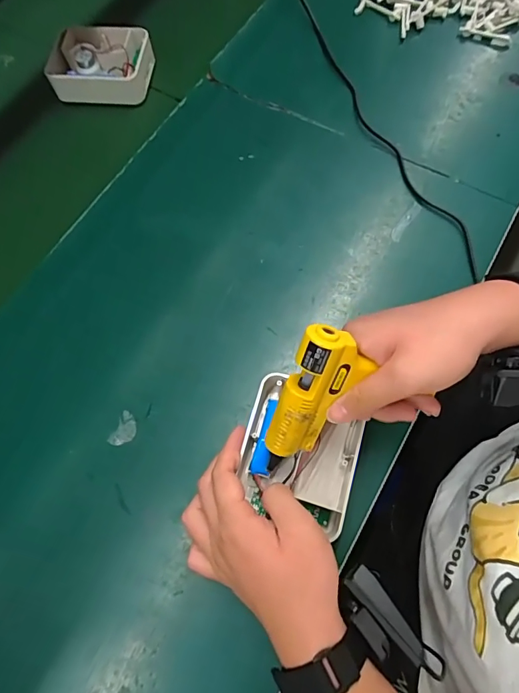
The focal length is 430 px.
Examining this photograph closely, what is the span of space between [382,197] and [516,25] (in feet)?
1.116

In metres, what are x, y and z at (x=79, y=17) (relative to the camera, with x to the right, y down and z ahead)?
(-0.358, -0.652, 0.852)

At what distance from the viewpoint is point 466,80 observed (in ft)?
1.853

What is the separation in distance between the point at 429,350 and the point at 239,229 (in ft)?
0.933

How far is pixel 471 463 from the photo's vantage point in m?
0.486

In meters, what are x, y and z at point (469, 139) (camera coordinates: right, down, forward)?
(0.259, -0.256, 0.531)

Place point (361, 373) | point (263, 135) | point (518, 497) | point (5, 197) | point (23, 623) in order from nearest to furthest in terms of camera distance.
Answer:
1. point (361, 373)
2. point (518, 497)
3. point (23, 623)
4. point (263, 135)
5. point (5, 197)

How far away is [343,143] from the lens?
544mm

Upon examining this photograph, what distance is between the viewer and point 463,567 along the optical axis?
368 mm

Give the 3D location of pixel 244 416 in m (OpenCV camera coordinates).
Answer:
(-0.015, 0.070, 0.426)

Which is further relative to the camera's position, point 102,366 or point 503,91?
point 503,91

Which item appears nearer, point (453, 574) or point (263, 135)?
point (453, 574)

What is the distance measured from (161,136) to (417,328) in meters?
0.430

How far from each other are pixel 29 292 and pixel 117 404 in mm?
161

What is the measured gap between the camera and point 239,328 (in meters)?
0.459

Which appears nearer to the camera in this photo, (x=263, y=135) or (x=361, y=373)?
(x=361, y=373)

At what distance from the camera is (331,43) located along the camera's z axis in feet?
1.957

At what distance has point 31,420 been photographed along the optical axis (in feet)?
1.523

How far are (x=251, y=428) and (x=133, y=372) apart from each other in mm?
166

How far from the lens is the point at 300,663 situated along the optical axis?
288mm

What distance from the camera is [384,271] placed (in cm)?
48.1

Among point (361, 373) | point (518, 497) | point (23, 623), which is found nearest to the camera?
point (361, 373)

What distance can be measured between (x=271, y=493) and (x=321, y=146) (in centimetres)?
42.5
